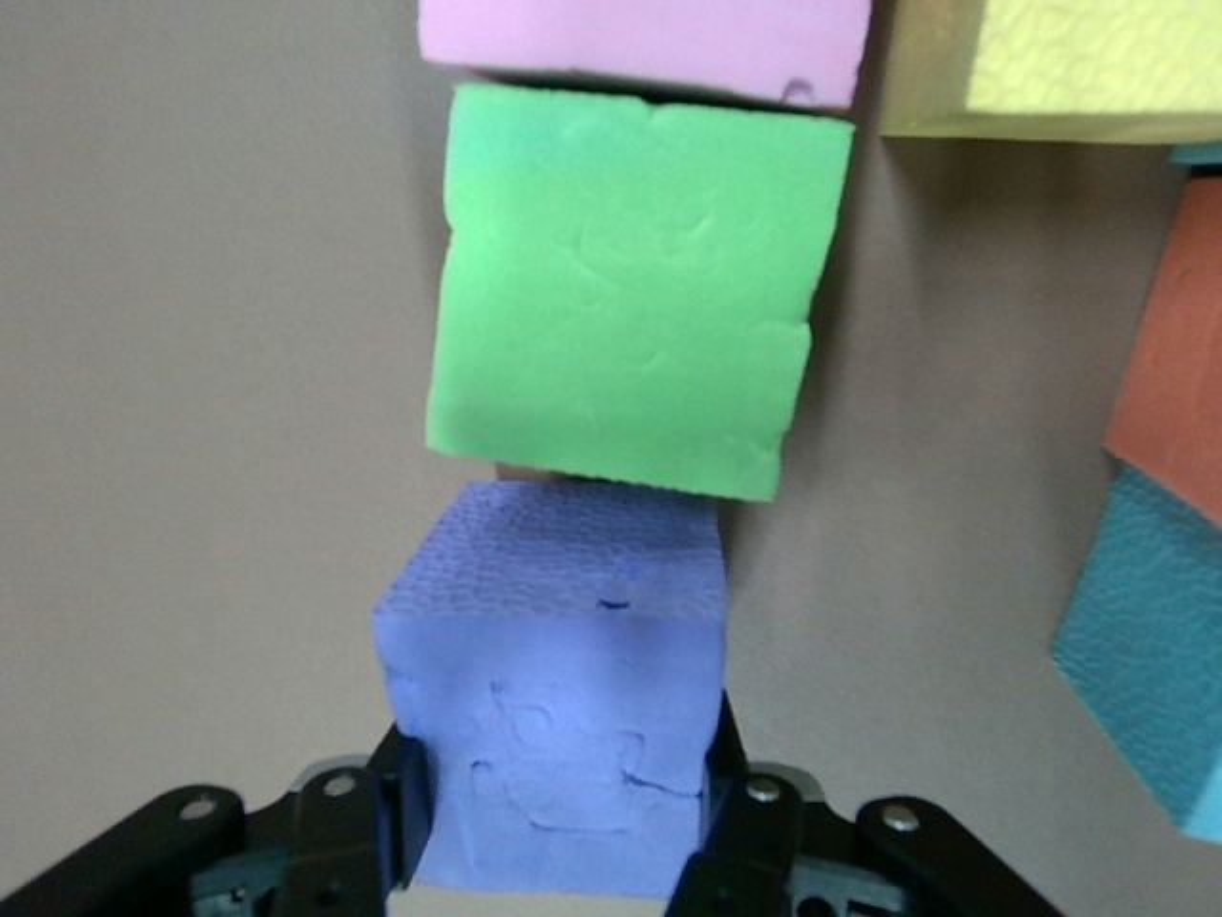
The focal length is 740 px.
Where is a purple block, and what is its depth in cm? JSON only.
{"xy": [554, 707], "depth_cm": 12.2}
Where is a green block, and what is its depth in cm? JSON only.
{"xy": [632, 316], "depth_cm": 11.8}
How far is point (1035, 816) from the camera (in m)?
0.21
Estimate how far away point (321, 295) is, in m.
0.18
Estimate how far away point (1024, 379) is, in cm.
16.9
